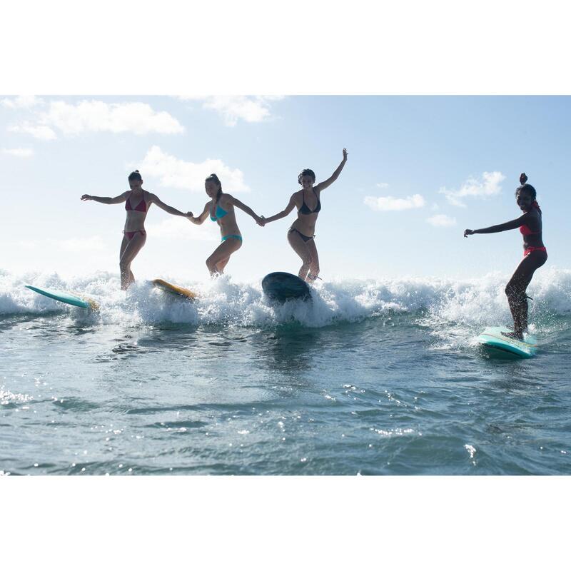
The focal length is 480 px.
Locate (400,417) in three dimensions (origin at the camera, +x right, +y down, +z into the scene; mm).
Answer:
(900, 1028, 3760)

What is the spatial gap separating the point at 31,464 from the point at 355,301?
23.1 feet

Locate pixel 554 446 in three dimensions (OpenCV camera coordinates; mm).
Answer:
(1844, 1101, 3297)

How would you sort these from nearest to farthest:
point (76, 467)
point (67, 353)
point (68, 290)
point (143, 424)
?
point (76, 467) → point (143, 424) → point (67, 353) → point (68, 290)

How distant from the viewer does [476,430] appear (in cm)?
353

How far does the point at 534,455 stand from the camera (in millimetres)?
3137

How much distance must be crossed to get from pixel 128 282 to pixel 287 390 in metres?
5.85

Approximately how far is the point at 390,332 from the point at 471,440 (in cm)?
474

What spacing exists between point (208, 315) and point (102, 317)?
6.19ft

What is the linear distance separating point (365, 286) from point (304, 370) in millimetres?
5065

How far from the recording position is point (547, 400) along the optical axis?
436 centimetres

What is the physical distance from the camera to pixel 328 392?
443 centimetres

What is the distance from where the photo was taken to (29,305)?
964cm

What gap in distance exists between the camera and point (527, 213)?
6.77m

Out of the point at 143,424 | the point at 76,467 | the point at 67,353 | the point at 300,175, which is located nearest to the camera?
the point at 76,467

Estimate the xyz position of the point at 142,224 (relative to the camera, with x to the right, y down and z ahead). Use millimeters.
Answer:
(-2738, -1168, 9219)

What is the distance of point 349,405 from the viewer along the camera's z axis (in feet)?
13.3

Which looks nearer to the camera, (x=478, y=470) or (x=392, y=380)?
(x=478, y=470)

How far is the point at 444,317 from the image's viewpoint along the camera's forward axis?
8805 mm

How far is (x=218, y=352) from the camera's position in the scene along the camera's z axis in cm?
650

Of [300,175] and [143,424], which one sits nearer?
[143,424]

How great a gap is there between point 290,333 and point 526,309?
141 inches
